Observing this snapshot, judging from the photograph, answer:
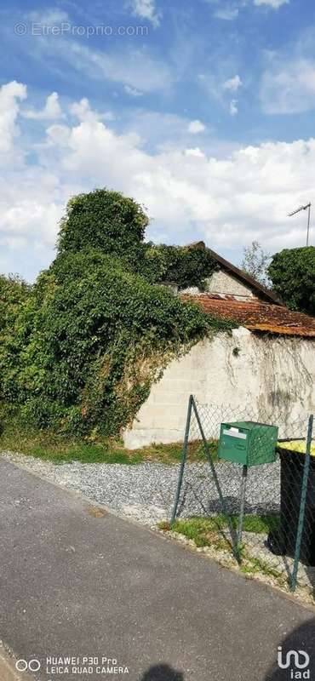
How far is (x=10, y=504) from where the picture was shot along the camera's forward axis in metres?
6.43

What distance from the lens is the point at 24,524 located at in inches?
225

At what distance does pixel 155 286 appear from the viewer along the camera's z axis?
10430 millimetres

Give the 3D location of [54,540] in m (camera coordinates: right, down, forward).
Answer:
(-1.11, 2.15, 5.25)

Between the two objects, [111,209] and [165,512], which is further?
[111,209]

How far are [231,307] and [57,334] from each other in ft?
15.5

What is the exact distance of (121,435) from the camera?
32.1 feet

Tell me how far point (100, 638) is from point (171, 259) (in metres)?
14.2

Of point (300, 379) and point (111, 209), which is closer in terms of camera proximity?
point (300, 379)

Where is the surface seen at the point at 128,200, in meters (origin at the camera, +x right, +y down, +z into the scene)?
(-0.88, -4.21, 14.75)

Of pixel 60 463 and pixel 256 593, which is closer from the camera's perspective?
pixel 256 593

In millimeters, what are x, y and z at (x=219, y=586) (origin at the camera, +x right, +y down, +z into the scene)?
(547, 2176, 4344)

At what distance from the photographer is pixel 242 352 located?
10.8 m

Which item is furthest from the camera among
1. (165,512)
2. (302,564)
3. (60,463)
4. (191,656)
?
(60,463)

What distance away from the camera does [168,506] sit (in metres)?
6.51

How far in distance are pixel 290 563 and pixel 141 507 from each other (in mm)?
2161

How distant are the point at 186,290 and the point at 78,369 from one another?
855cm

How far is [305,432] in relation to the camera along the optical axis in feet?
38.3

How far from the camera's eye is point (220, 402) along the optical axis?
10555mm

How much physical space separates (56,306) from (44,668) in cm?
780

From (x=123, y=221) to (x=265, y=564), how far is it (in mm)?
11603

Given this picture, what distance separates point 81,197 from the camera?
1472 cm

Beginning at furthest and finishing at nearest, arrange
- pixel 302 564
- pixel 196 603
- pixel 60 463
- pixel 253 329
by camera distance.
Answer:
pixel 253 329 > pixel 60 463 > pixel 302 564 > pixel 196 603
